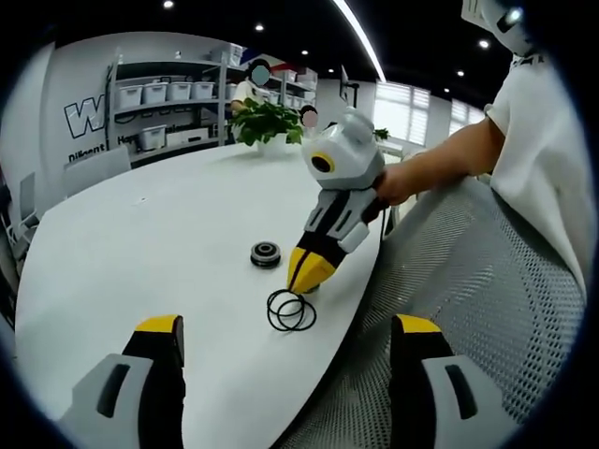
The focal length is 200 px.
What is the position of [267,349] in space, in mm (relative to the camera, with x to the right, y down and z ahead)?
(-28, 120, 170)

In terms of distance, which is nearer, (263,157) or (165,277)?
(165,277)

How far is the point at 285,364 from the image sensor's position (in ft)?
0.52

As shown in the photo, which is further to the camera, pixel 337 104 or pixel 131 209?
pixel 337 104

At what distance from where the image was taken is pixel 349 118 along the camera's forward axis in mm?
166

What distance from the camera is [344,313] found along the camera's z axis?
0.21 m

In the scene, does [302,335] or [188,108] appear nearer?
[302,335]

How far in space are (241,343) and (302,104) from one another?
446.5 centimetres

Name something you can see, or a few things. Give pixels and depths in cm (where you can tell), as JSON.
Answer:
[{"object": "rings", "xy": [291, 311]}, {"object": "wheel", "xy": [268, 253], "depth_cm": 27.2}]

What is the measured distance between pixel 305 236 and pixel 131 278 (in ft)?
0.87

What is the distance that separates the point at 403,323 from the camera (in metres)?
0.09

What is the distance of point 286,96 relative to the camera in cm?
313.3

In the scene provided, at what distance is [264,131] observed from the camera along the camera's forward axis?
824 mm

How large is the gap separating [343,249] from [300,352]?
113 mm

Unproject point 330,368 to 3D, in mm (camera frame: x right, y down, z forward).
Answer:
(37, 142, 163)

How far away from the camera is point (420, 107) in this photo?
3.82 m

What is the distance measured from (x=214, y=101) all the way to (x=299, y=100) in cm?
223.2

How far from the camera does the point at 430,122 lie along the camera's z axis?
3.85m
